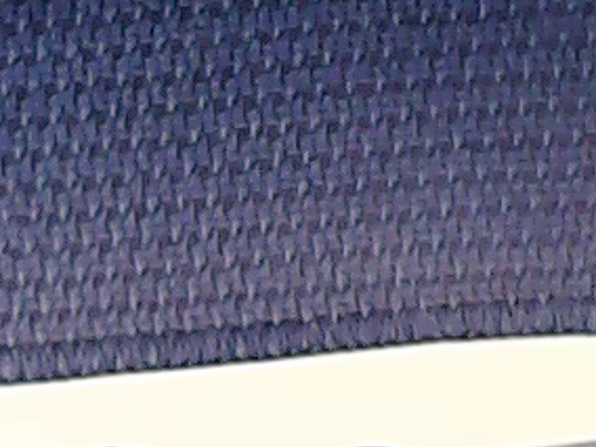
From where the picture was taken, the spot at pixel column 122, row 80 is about 30.9 cm away.
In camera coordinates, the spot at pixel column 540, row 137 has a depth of 31.2 cm.
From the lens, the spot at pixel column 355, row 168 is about 31.2 cm away.
